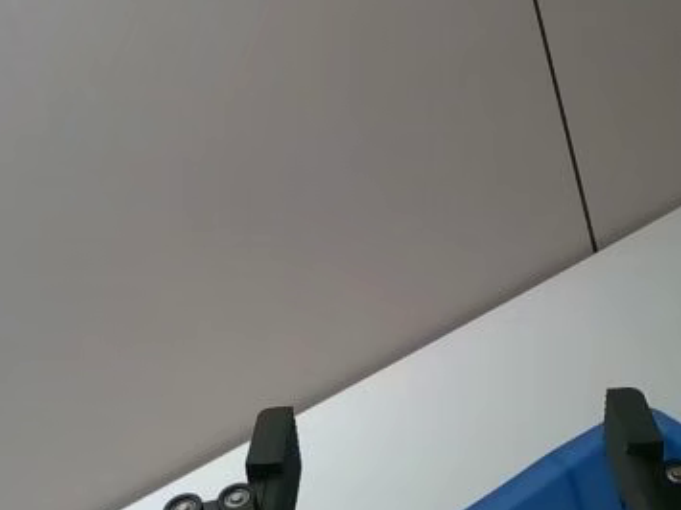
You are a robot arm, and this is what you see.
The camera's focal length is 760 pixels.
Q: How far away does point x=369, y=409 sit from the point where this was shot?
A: 0.530 m, roughly.
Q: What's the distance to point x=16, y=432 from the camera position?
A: About 0.496 m from the camera.
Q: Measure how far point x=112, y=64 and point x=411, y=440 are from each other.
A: I'd say 0.298 m.
